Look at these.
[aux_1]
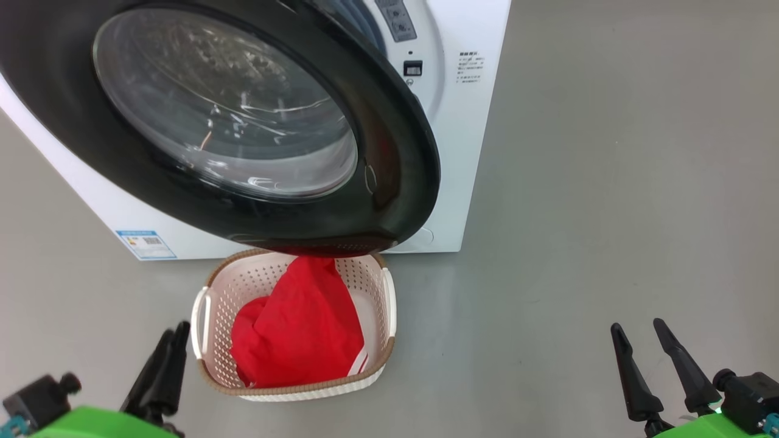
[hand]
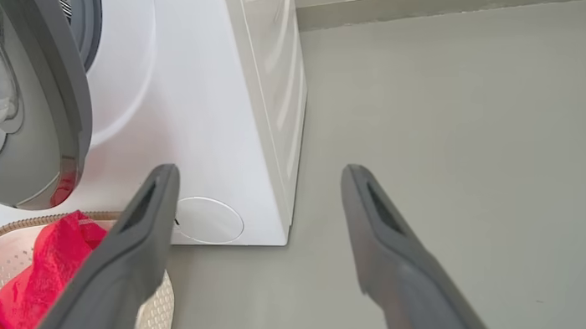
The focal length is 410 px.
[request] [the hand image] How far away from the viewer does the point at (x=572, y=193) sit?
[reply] Roughly 24.6 in
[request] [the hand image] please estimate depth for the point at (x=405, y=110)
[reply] Roughly 32.4 in
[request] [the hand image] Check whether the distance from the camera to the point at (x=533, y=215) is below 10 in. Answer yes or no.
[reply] No
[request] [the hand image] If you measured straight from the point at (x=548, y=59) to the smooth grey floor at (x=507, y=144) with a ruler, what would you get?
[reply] Roughly 11.7 in
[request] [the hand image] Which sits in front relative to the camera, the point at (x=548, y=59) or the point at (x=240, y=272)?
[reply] The point at (x=240, y=272)
